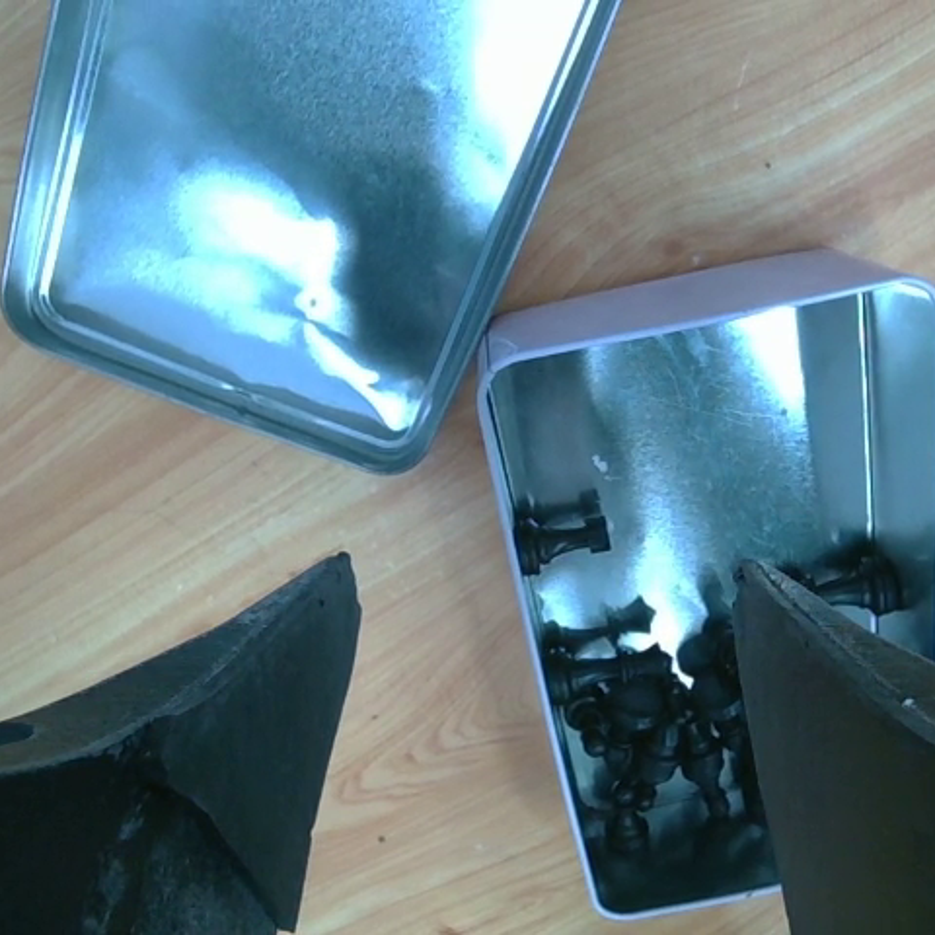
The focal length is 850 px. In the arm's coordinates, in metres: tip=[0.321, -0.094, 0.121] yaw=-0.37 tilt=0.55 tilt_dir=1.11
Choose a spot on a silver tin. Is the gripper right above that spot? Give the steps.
Silver tin: at (287, 164)
Going straight down, the gripper lands at: (525, 410)
Error right in the image ≈ -0.063 m
Error up in the image ≈ 0.068 m
Image right, in the arm's axes = (cos(yaw), sin(yaw)) = (cos(-0.37), sin(-0.37)) = (0.932, -0.362)
Image up, in the arm's axes = (-sin(yaw), cos(yaw)) = (0.362, 0.932)
Move = error right · image right + error up · image up = -0.063 · (0.932, -0.362) + 0.068 · (0.362, 0.932) = (-0.034, 0.086) m
Goal = tip + move = (0.321, -0.094) + (-0.034, 0.086) = (0.287, -0.008) m
Distance to move = √((-0.034)² + 0.086²) = 0.092 m
Lined up (within 0.02 m)? 0.092 ≥ 0.02, so no
